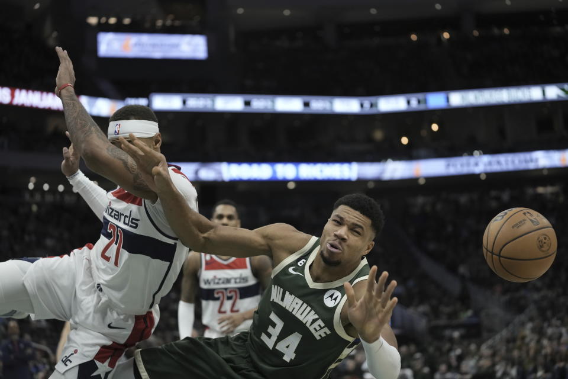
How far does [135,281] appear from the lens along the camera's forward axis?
4039mm

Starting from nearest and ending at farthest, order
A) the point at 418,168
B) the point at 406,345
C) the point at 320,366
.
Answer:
the point at 320,366
the point at 406,345
the point at 418,168

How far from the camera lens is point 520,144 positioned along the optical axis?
28125mm

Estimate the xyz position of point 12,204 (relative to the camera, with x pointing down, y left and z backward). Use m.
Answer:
(0.56, 10.15, -24.34)

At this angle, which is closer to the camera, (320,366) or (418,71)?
(320,366)

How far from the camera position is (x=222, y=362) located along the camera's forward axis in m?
4.12

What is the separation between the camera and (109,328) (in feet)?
13.5

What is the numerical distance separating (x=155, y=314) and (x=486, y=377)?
36.2 ft

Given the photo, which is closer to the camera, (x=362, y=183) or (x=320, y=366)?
(x=320, y=366)

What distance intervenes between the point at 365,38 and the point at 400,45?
377 cm

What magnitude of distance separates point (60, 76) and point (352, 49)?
31.3m

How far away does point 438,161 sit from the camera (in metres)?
28.2

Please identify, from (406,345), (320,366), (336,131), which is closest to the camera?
(320,366)

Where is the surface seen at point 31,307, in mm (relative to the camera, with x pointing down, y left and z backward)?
(784, 1676, -4324)

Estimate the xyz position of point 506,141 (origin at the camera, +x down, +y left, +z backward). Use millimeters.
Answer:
(-2248, -10513, -30719)

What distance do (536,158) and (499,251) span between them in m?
23.7

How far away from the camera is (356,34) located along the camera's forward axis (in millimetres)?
36781

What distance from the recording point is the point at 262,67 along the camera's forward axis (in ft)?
110

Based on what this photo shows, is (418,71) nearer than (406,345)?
No

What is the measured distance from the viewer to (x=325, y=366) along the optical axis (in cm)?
401

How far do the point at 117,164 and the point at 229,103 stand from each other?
81.1 feet

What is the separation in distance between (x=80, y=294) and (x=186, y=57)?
92.0 ft

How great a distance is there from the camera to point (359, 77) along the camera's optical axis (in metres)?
32.3
